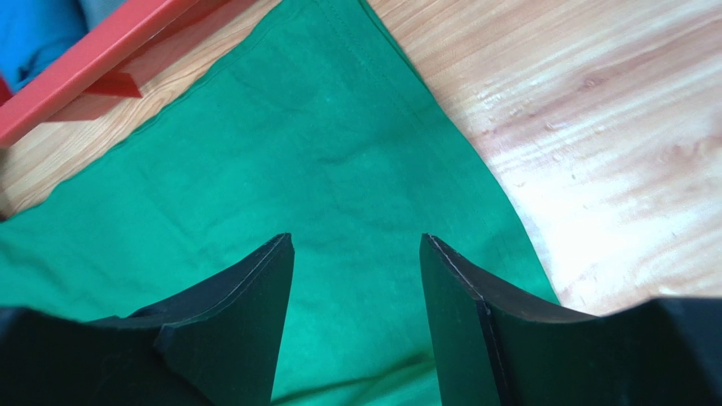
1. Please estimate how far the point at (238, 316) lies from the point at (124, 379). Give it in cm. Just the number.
3.5
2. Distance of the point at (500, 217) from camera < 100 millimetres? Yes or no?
no
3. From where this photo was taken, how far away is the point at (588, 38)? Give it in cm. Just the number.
19.2
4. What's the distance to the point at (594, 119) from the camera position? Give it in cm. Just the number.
19.9
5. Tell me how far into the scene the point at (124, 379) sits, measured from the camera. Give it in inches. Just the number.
1.9
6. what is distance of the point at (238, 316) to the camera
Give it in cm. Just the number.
8.4
